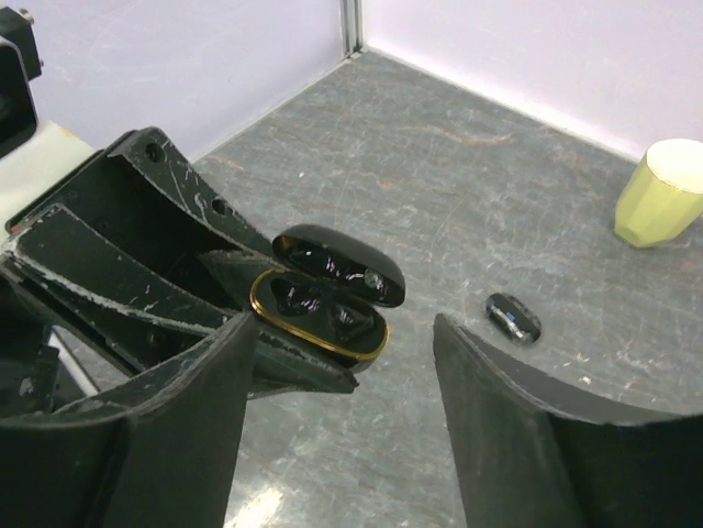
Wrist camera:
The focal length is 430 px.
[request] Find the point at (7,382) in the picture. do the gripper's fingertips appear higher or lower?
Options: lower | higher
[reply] higher
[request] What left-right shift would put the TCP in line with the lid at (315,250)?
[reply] left 0.4 inches
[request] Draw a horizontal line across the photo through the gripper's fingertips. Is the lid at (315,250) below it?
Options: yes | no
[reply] no
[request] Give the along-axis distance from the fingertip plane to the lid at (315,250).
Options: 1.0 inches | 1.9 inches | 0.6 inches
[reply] 1.0 inches
